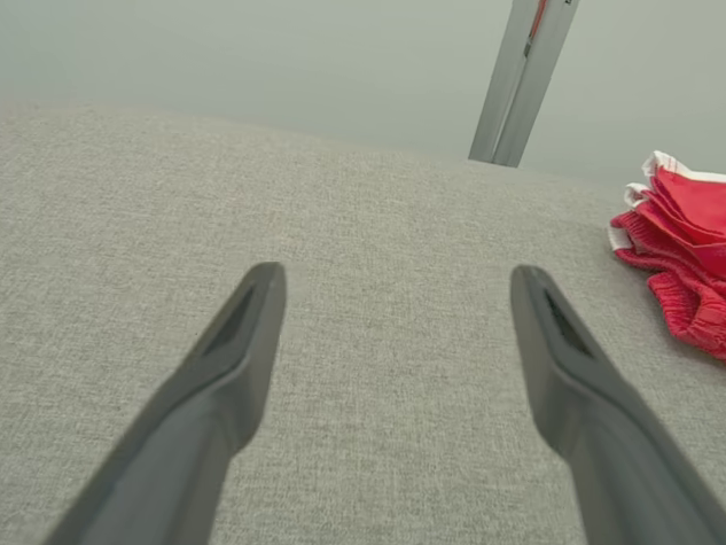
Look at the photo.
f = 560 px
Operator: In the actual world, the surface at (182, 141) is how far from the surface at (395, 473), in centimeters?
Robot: 29.3 centimeters
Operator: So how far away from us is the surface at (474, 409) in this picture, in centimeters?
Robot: 23.9 centimeters
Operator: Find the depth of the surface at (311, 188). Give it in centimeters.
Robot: 36.7 centimeters
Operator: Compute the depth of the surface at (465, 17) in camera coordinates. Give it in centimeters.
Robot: 67.7 centimeters
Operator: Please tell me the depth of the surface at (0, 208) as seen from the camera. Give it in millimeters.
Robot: 303 millimeters
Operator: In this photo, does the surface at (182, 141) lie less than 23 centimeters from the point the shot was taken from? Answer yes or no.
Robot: no
